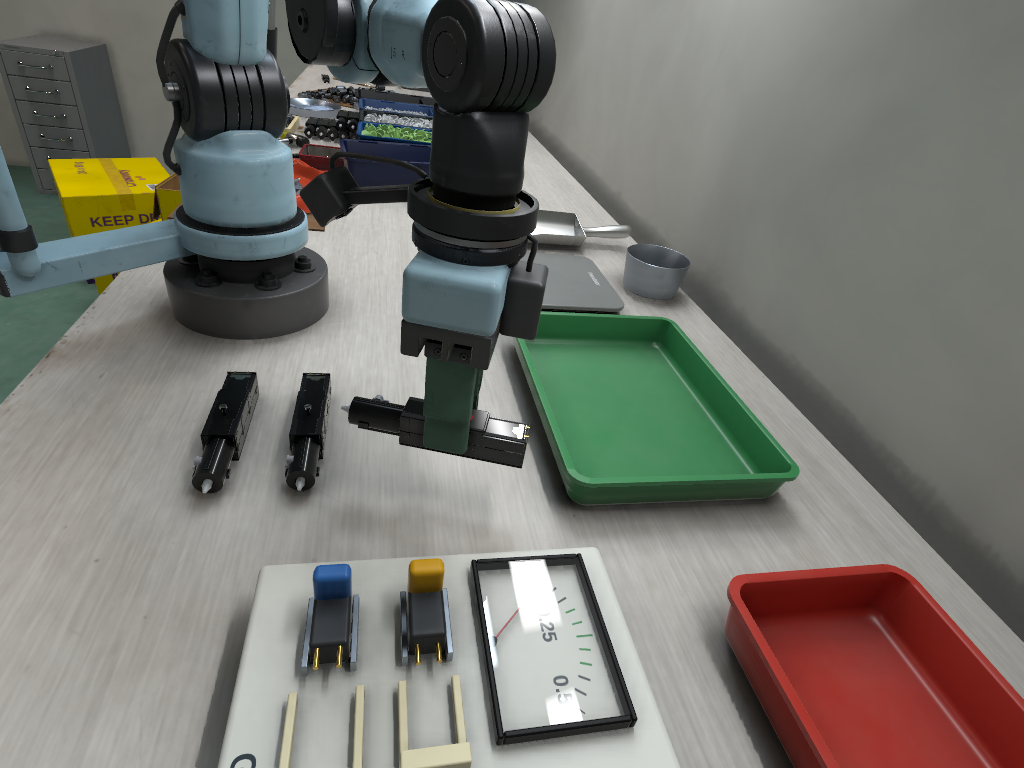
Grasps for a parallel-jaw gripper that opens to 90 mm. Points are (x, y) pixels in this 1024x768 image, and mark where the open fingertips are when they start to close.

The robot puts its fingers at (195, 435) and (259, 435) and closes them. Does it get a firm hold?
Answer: Yes

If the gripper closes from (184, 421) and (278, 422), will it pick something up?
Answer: Yes

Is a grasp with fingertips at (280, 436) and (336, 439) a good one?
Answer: Yes

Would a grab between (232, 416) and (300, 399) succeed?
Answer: No

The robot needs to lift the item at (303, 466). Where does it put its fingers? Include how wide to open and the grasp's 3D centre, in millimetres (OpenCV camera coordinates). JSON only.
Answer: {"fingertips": [[279, 434], [339, 434]], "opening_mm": 45, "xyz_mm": [-160, 40, 446]}

